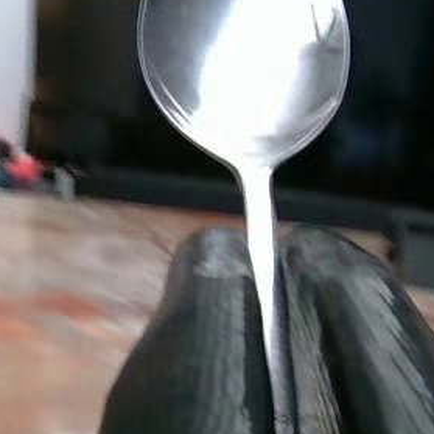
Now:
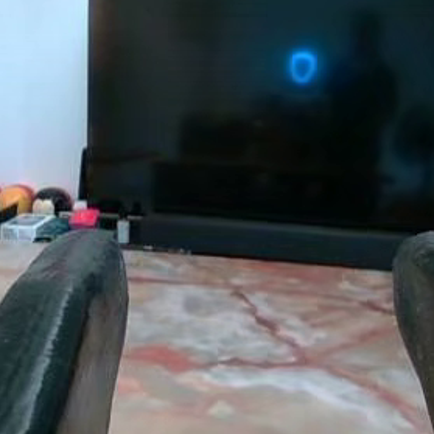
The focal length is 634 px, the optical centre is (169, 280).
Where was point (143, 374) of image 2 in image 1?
[43, 320]
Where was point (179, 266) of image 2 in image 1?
[106, 217]
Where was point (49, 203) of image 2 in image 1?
out of view
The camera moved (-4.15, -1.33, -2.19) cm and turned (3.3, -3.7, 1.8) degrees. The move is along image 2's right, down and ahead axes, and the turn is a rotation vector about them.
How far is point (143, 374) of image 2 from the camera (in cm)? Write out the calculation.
In image 1: (43, 320)
Lens distortion: small
Corrected for the turn = (43, 320) rotated by (-3.3, 3.7, -1.8) degrees = (86, 360)
Disparity in x = 86 - 143 = -57 px
Pixels from centre = 86 - 169 = -83 px
Depth = (focal length * move right - pixels from centre * move ahead) / disparity = (634 * (-4.15) - (-83) * (-2.19)) / (-57) = (-2631.1 - 181.77) / (-57) = -2812.87 / (-57) = 49.3 cm
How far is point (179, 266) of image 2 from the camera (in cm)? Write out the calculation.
In image 1: (106, 217)
Lens distortion: small
Corrected for the turn = (106, 217) rotated by (-3.3, 3.7, -1.8) degrees = (146, 255)
Disparity in x = 146 - 179 = -33 px
Pixels from centre = 146 - 169 = -23 px
Depth = (focal length * move right - pixels from centre * move ahead) / disparity = (634 * (-4.15) - (-23) * (-2.19)) / (-33) = (-2631.1 - 50.37) / (-33) = -2681.47 / (-33) = 81.3 cm
